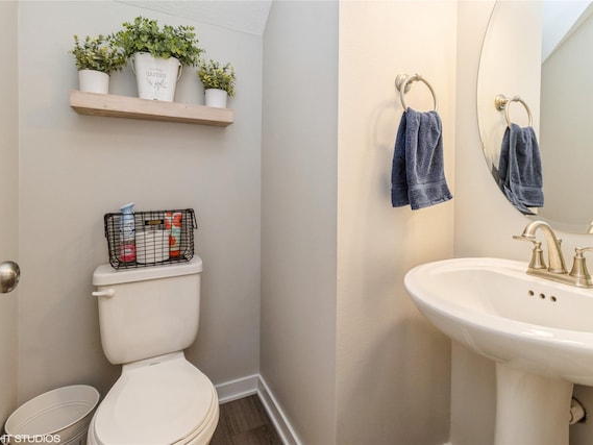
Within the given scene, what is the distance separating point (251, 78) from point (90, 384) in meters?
1.66

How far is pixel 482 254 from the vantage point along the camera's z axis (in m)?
1.09

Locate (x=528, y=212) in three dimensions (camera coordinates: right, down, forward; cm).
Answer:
(73, -3, 95)

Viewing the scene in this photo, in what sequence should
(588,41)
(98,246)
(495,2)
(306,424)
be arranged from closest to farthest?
1. (588,41)
2. (495,2)
3. (306,424)
4. (98,246)

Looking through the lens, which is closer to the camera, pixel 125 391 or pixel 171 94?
pixel 125 391

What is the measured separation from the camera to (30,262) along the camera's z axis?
1.34 metres

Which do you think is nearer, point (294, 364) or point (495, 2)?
point (495, 2)

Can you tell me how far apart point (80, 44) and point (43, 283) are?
1.02 metres

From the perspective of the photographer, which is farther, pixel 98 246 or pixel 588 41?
pixel 98 246

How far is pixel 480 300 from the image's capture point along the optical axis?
93cm

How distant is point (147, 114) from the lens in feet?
4.41

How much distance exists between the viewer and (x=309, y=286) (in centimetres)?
119

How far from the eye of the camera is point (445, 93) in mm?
1182

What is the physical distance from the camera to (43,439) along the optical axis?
115 cm

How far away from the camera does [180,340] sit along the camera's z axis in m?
1.39

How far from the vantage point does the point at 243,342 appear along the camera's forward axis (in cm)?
174

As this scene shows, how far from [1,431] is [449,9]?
229 cm

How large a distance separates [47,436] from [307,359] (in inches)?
37.7

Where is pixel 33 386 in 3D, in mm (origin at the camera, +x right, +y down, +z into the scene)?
(-1105, 691, 1370)

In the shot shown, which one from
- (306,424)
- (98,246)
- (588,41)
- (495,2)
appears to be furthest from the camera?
(98,246)

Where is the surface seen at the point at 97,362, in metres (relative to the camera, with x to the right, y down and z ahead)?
(-0.91, 0.64, 1.47)

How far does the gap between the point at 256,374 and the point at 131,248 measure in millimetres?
984

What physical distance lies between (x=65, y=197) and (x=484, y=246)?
1692 mm
